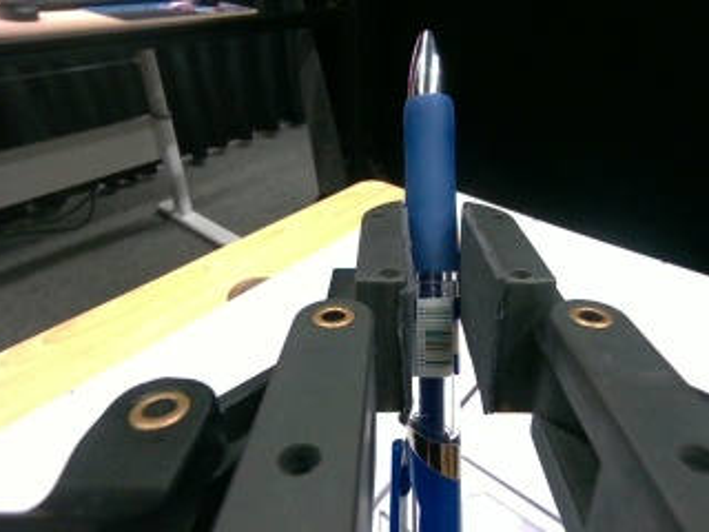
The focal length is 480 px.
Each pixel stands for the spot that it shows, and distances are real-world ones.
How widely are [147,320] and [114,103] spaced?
1.850m

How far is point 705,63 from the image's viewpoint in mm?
559

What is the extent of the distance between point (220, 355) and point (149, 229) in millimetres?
1669

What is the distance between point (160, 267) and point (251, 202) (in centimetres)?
49.9

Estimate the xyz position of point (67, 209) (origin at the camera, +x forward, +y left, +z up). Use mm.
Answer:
(2004, 1133, 225)

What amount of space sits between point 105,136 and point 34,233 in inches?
20.75

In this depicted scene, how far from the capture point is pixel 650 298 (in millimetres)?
369

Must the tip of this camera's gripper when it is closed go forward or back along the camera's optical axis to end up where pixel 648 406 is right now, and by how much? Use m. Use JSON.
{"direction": "back", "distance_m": 0.062}

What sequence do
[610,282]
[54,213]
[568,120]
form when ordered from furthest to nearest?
1. [54,213]
2. [568,120]
3. [610,282]

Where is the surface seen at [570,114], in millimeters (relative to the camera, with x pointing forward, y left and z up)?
(741, -348, 244)

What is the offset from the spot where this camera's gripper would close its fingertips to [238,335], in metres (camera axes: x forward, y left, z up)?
(0.240, 0.103, -0.043)

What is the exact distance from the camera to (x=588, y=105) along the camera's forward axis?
0.712m

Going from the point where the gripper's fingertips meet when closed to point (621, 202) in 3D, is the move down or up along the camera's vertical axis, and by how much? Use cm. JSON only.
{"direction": "up", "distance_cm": 10.6}

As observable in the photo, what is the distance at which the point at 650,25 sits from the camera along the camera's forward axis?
1.945 feet

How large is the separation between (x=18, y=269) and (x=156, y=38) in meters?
1.053

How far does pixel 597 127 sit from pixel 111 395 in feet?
2.381

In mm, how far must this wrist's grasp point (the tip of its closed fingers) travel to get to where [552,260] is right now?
344

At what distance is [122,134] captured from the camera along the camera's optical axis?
1641mm

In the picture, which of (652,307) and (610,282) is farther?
(610,282)

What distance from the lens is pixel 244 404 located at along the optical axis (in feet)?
0.224

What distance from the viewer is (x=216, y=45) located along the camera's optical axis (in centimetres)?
220.7

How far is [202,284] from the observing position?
0.433 metres

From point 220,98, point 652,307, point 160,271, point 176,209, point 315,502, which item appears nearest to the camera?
point 315,502

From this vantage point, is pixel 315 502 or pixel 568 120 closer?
pixel 315 502

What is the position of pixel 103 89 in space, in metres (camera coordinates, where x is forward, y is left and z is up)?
(1.894, 0.945, 0.667)

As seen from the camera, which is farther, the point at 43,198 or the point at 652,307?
the point at 43,198

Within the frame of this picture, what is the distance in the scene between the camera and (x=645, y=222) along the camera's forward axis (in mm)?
698
